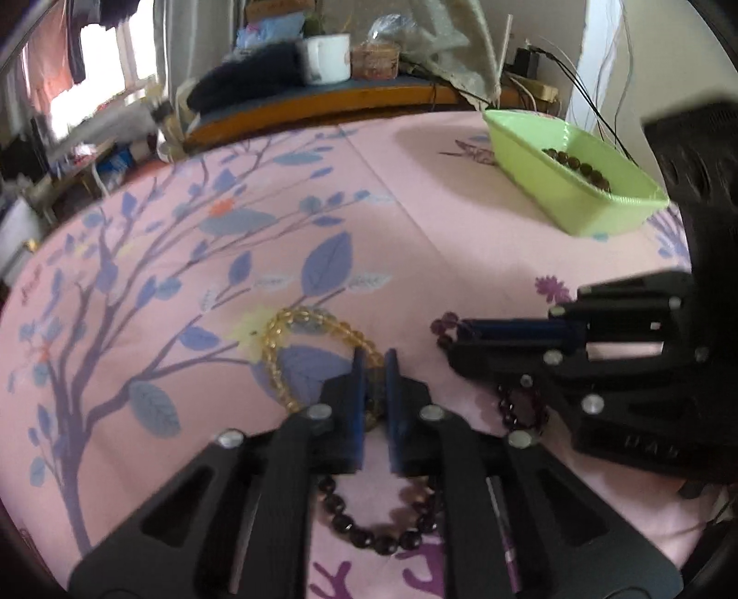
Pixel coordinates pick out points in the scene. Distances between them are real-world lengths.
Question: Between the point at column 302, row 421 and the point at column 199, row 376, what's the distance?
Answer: 8.2 centimetres

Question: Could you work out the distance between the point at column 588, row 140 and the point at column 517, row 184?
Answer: 15.7 centimetres

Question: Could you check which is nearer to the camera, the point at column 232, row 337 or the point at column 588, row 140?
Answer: the point at column 232, row 337

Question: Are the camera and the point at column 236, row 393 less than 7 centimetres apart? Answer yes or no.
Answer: no

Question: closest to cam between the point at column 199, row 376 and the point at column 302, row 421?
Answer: the point at column 302, row 421

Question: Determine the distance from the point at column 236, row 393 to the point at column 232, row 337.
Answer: 3.1 centimetres

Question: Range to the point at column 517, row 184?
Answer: 23.0 centimetres

